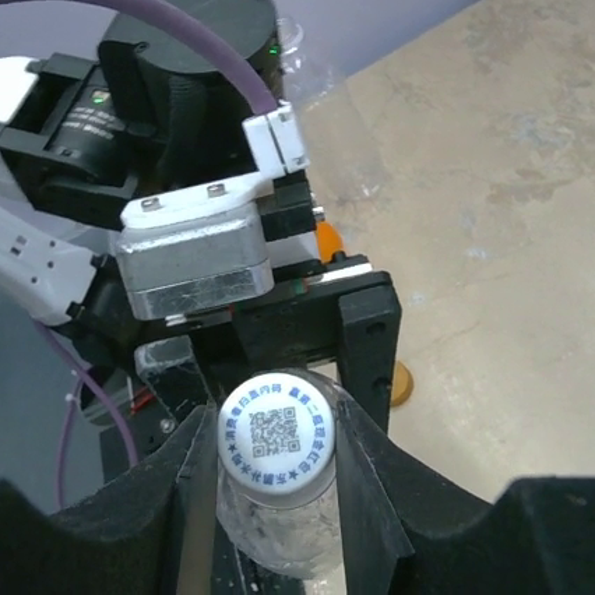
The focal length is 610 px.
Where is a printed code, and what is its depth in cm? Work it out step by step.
Position in the image: (274, 423)
Edges: (271, 409), (277, 455)
Apparent size = sqrt((277 - 271)**2 + (455 - 409)**2) = 46 px
Physical size ~ 1.0 cm
Depth = focal length * physical size / apparent size = 610 * 1.0 / 46 = 13.3 cm
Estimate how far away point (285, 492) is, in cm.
13.7
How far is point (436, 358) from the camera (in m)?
0.52
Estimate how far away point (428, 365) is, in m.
0.52
